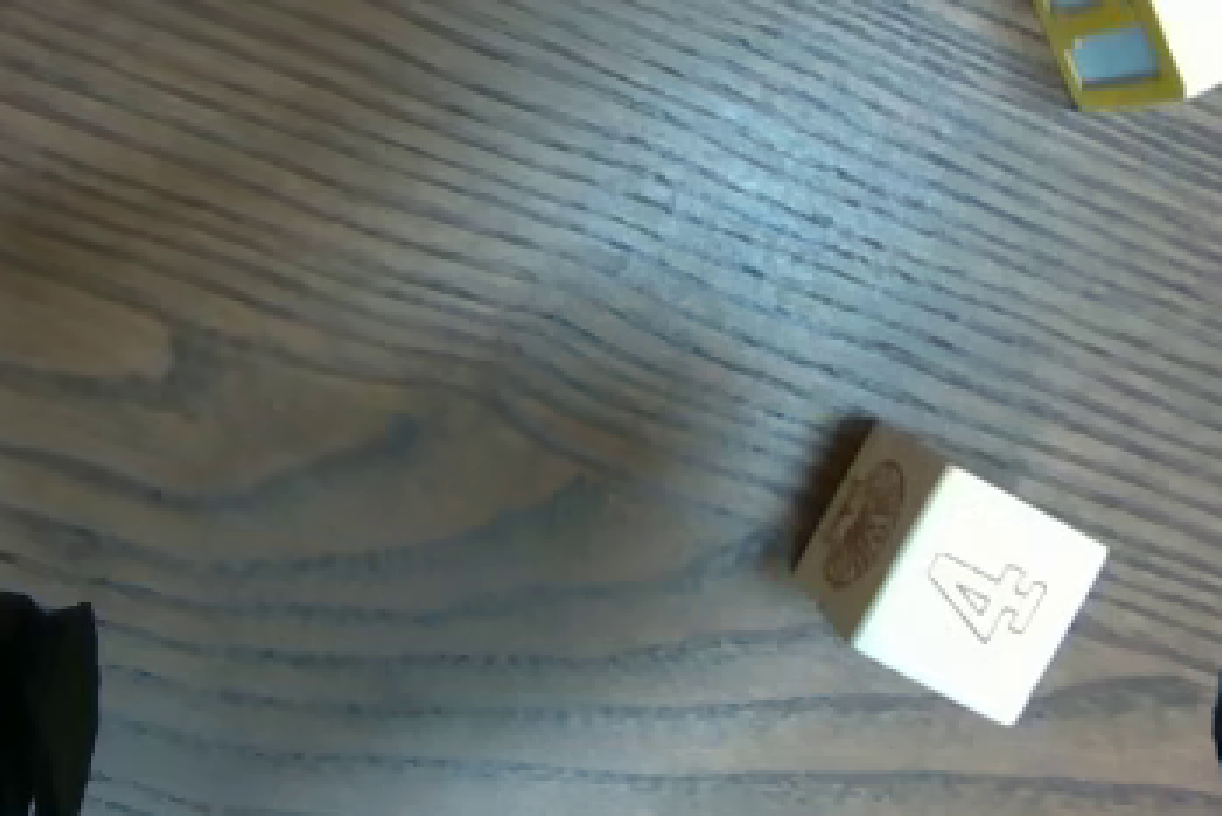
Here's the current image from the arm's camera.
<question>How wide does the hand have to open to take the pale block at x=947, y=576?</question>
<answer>Maybe 3.8 cm.</answer>
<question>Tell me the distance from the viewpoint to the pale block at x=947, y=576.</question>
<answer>Depth: 16.2 cm.</answer>
